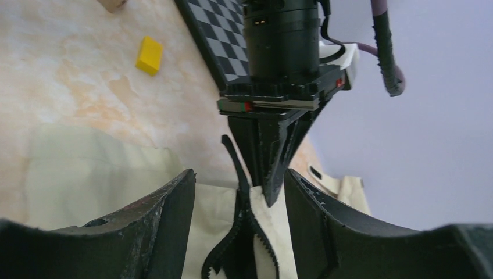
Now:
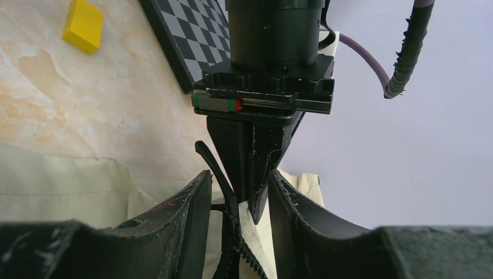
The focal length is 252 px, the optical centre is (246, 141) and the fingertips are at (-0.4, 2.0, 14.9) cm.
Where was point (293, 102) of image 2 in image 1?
[286, 102]
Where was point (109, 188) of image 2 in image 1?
[163, 169]
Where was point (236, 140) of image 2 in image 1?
[248, 134]
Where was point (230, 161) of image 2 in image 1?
[245, 151]
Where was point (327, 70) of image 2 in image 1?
[321, 76]
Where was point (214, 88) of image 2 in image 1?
[231, 94]
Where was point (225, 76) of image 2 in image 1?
[241, 85]
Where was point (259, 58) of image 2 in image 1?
[268, 70]
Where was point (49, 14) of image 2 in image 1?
[127, 51]
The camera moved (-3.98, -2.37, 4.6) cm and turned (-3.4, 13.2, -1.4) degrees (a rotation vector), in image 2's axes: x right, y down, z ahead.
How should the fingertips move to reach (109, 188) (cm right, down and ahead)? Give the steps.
In image 1: (163, 169)
Lens distortion: small
With the camera's turn undone = (163, 169) rotated by (3.4, -13.2, 1.4) degrees = (92, 153)
Disparity in y = 153 - 188 = -35 px
Pixels from centre = 153 - 141 = 12 px
Depth = (focal length × move down - pixels from centre × move ahead) / disparity = (252 × (-2.37) - 12 × 4.6) / (-35) = (-597.24 - 55.2) / (-35) = -652.44 / (-35) = 18.6 cm
Right of the camera ≈ -10.3 cm
Down from the camera ≈ 3.5 cm
From the fingertips = (right, down, depth) - fingertips = (-10.3, 3.5, 18.6) - (-0.4, 2.0, 14.9) = (-9.9, 1.5, 3.7) cm
Would the fingertips close on that exact spot? no
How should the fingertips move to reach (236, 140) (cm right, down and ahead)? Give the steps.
In image 1: (248, 134)
Lens distortion: small
With the camera's turn undone = (248, 134) rotated by (3.4, -13.2, 1.4) degrees = (189, 118)
Disparity in x = 189 - 236 = -47 px
Pixels from centre = 189 - 246 = -57 px
Depth = (focal length × move right - pixels from centre × move ahead) / disparity = (252 × (-3.98) - (-57) × 4.6) / (-47) = (-1002.96 - (-262.2)) / (-47) = -740.76 / (-47) = 15.8 cm
Right of the camera = (x - centre x) × depth / focal length = (236 - 246) × 15.8 / 252 = -0.6 cm
Down from the camera = (y - centre y) × depth / focal length = (140 - 141) × 15.8 / 252 = -0.1 cm
From the fingertips = (right, down, depth) - fingertips = (-0.6, -0.1, 15.8) - (-0.4, 2.0, 14.9) = (-0.2, -2.1, 0.9) cm
Would the fingertips close on that exact spot? no
